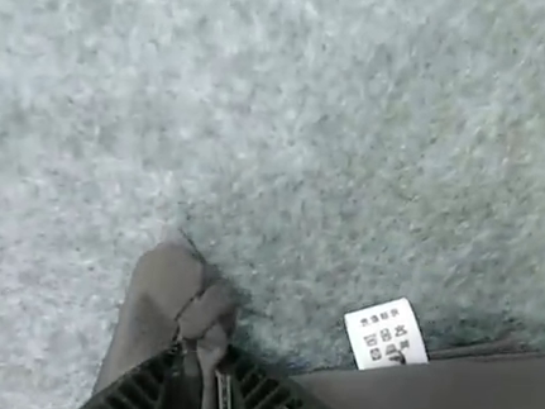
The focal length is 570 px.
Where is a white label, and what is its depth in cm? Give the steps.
Pixel: (387, 333)
Opposite edges: (350, 347), (420, 328)
Span in the image = sqrt((420 - 350)^2 + (347 - 328)^2) = 73 px
Real span ≈ 1.6 cm
Distance = focal length * real span / span in the image = 570 * 1.6 / 73 = 12.5 cm
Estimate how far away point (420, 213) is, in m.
0.12
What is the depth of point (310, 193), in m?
0.12
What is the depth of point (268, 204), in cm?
11.7
